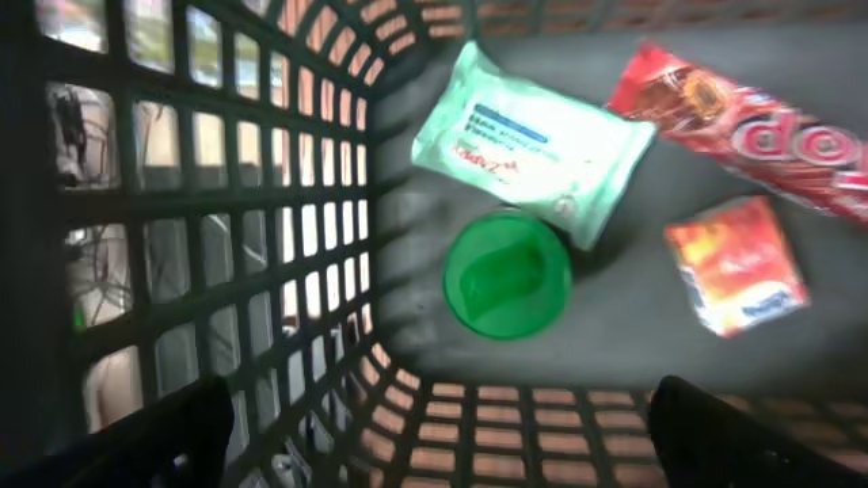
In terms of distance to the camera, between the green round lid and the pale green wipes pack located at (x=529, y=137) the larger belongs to the pale green wipes pack.
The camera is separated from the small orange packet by 26 centimeters.
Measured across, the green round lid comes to 6 centimeters.
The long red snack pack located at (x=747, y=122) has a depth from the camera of 26 centimeters.
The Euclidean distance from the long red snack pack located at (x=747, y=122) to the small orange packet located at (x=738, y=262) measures 8 centimeters.
